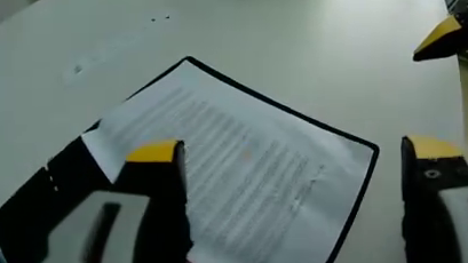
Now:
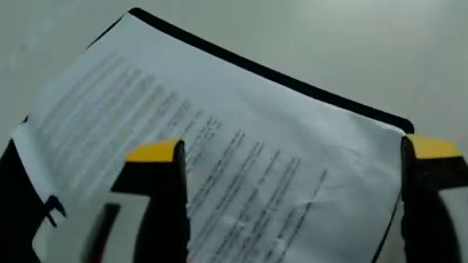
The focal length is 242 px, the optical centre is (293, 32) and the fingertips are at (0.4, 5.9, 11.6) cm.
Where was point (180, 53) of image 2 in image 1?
[229, 92]
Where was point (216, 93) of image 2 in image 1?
[258, 119]
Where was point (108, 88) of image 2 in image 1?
[183, 111]
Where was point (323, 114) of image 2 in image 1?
[323, 137]
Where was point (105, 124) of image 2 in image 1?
[182, 134]
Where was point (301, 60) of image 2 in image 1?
[310, 104]
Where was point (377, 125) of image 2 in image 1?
[356, 145]
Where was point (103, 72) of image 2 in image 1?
[177, 100]
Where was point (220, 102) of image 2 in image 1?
[261, 125]
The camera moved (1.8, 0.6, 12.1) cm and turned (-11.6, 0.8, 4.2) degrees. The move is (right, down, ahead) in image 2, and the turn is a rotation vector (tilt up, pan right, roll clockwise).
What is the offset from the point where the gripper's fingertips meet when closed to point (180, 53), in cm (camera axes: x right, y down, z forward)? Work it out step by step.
Match in image 1: (229, 92)
Lens distortion: too large to triangulate
Depth ≈ 19.5 cm
Right of the camera ≈ -9.9 cm
Down from the camera ≈ 1.9 cm
From the fingertips = (right, down, depth) − fingertips = (-9.9, 1.9, 19.5) − (0.4, 5.9, 11.6) = (-10.3, -4.0, 7.9) cm
Between the fingers? no
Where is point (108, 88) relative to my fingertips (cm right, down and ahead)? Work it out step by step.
Match in image 1: (183, 111)
Lens distortion: too large to triangulate
Depth ≈ 15.7 cm
Right of the camera ≈ -15.8 cm
Down from the camera ≈ 4.8 cm
From the fingertips = (right, down, depth) − fingertips = (-15.8, 4.8, 15.7) − (0.4, 5.9, 11.6) = (-16.2, -1.1, 4.1) cm
Between the fingers? no
